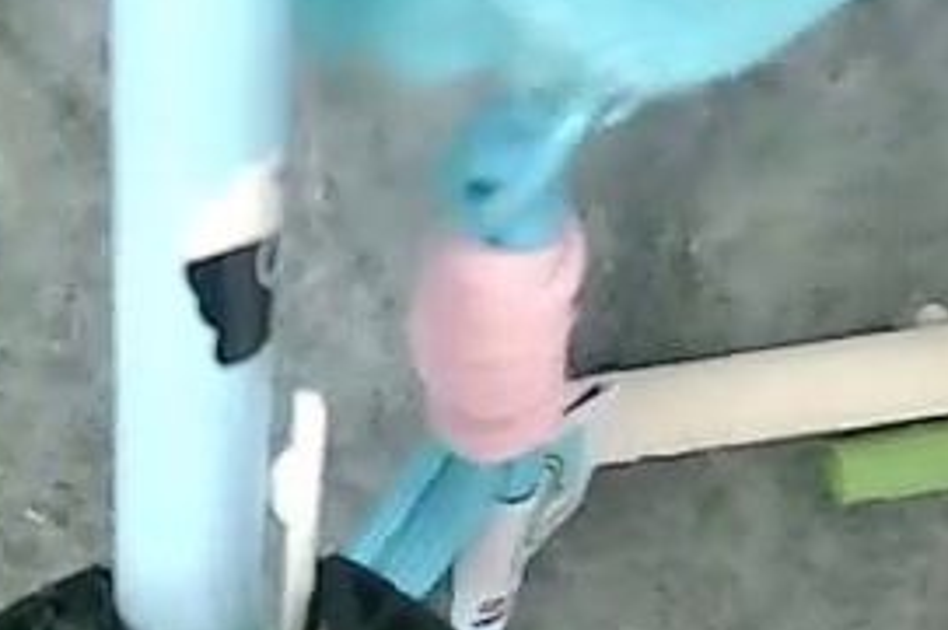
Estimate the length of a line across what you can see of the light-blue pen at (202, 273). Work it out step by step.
True span ≈ 1.1 cm
Edges: (113, 275), (271, 273)
Span in the image = sqrt((271 - 113)^2 + (275 - 273)^2) = 158 px
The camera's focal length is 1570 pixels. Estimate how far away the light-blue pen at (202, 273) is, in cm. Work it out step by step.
Depth = focal length * true span / span in the image = 1570 * 1.1 / 158 = 10.9 cm
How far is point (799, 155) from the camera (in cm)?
20.6
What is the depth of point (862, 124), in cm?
20.5
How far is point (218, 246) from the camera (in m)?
0.105
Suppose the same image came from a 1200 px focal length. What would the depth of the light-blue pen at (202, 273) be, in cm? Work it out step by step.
Depth = focal length * true span / span in the image = 1200 * 1.1 / 158 = 8.4 cm
